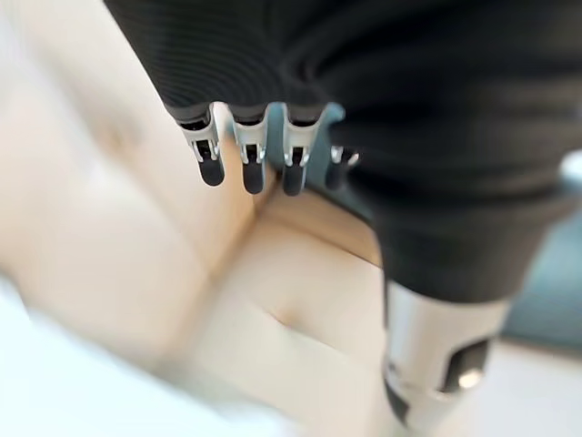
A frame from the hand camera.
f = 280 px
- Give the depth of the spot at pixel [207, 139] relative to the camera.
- 0.159 metres from the camera.
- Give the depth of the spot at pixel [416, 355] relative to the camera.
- 0.070 metres from the camera.
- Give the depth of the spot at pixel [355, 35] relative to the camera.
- 0.050 metres from the camera.
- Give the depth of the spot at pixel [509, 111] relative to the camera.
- 0.041 metres from the camera.
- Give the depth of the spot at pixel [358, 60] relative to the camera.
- 0.052 metres from the camera.
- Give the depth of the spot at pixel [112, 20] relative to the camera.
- 0.309 metres from the camera.
